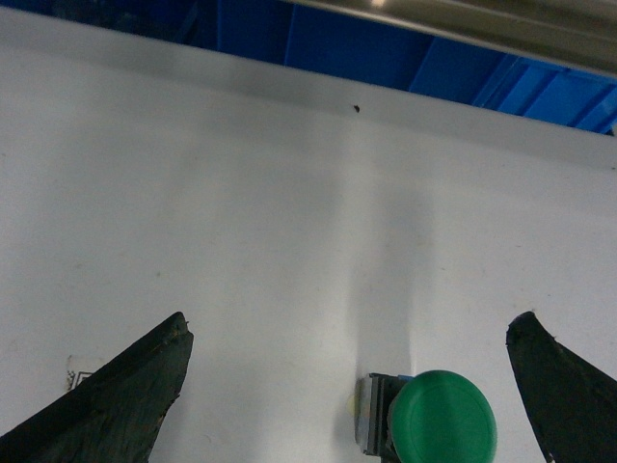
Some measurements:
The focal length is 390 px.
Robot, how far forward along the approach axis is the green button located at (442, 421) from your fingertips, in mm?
about 6 mm
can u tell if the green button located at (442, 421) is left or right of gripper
right
